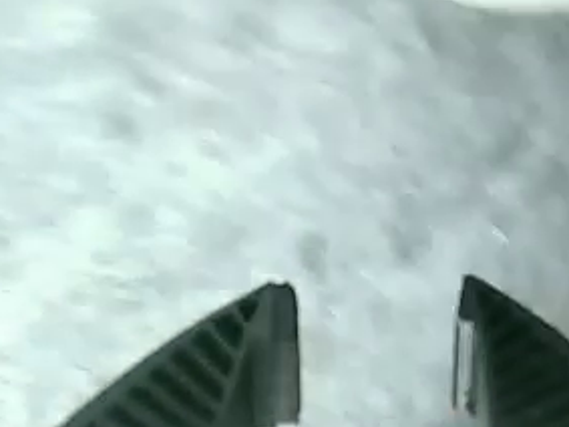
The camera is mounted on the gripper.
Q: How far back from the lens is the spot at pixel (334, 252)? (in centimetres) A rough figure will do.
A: 19 cm.
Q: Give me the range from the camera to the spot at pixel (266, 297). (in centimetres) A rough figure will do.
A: 13 cm.
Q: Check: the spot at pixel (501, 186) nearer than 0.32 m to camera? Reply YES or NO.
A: YES.
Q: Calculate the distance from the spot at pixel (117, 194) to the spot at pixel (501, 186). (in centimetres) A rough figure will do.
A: 8 cm.
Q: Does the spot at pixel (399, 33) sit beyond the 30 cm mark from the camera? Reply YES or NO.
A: NO.
